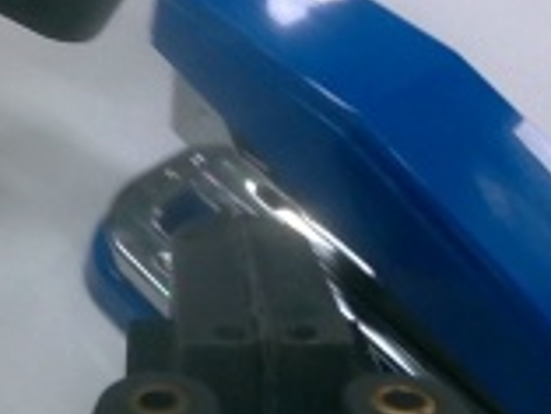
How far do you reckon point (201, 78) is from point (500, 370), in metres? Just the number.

0.06

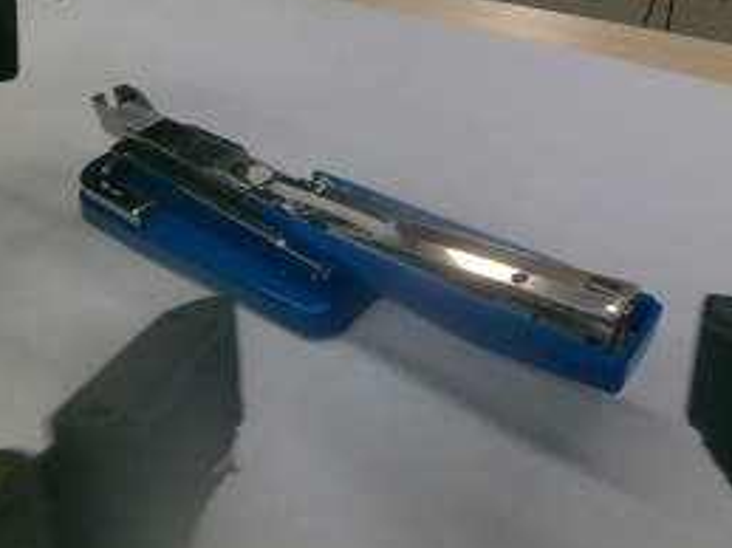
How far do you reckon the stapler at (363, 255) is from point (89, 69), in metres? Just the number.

0.27

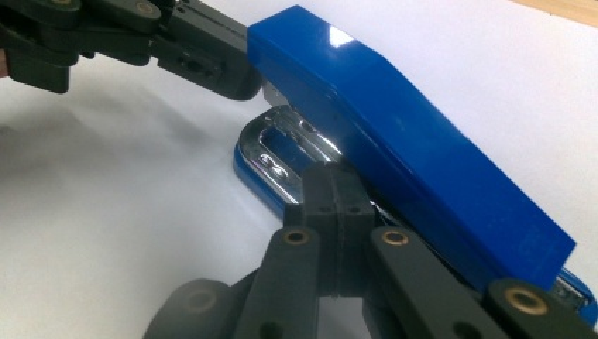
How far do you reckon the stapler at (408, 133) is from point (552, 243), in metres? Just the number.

0.04

